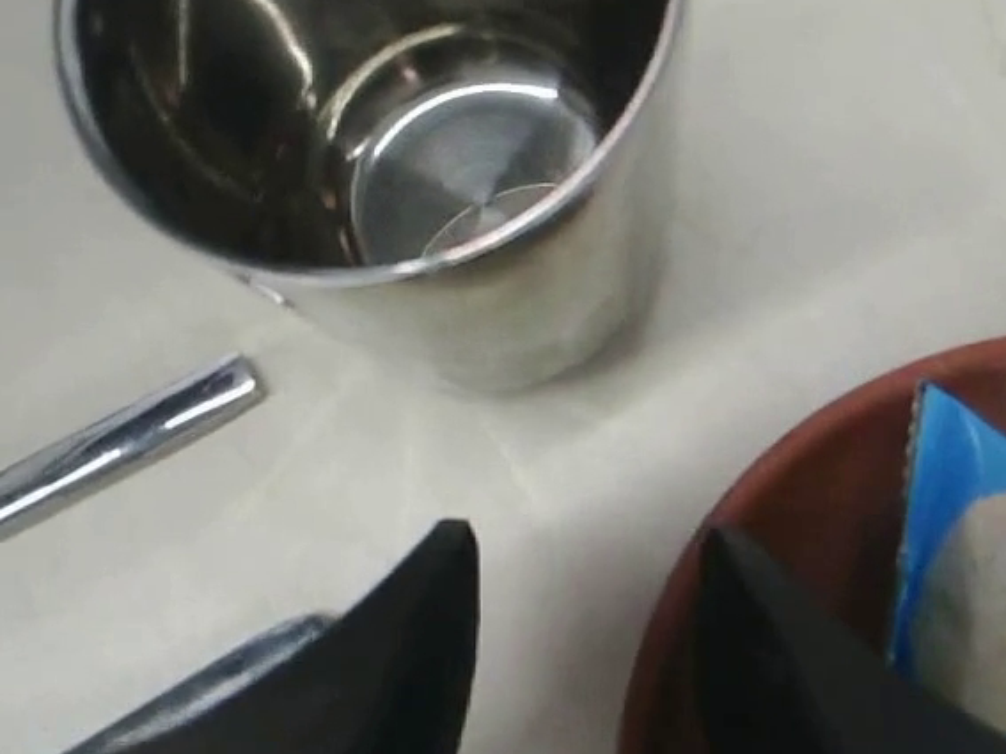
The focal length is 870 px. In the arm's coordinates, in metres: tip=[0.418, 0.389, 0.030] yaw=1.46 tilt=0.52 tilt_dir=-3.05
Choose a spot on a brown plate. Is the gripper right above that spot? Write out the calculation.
Brown plate: at (818, 497)
Going straight down, the gripper lands at: (594, 583)
Gap right in the picture ≈ 0.036 m
Gap up in the picture ≈ 0.016 m
Picture right, in the arm's axes = (cos(yaw), sin(yaw)) = (cos(1.46), sin(1.46)) = (0.111, 0.994)
Picture up, in the arm's axes = (-sin(yaw), cos(yaw)) = (-0.994, 0.111)
Move = gap right × picture right + gap up × picture up = 0.036 × (0.111, 0.994) + 0.016 × (-0.994, 0.111) = (-0.012, 0.038) m
New position = tip + move = (0.418, 0.389) + (-0.012, 0.038) = (0.406, 0.427) m
Length of the move = √((-0.012)² + 0.038²) = 0.040 m
Lined up (within 0.02 m)? 0.040 ≥ 0.02, so no
